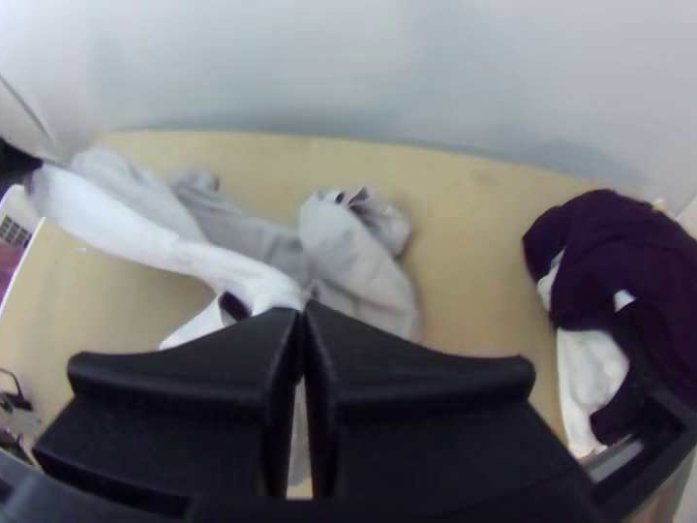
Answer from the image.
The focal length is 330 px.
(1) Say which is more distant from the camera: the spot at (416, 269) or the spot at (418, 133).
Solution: the spot at (418, 133)
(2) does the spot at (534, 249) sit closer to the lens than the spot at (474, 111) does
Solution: yes
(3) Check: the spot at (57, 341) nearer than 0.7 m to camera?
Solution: yes
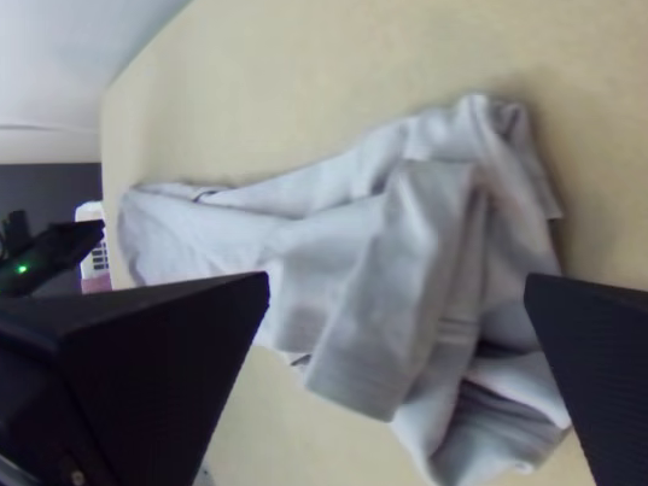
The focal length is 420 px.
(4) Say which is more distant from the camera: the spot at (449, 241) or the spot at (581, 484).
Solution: the spot at (581, 484)
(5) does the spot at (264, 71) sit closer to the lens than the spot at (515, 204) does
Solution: no
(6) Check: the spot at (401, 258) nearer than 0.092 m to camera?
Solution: no
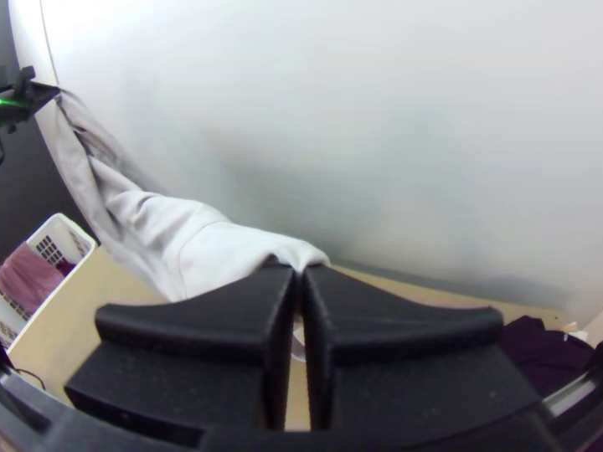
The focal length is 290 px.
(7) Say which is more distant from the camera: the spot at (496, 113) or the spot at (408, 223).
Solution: the spot at (408, 223)
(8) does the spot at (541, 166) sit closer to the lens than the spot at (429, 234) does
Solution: yes
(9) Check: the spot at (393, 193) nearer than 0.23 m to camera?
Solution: no
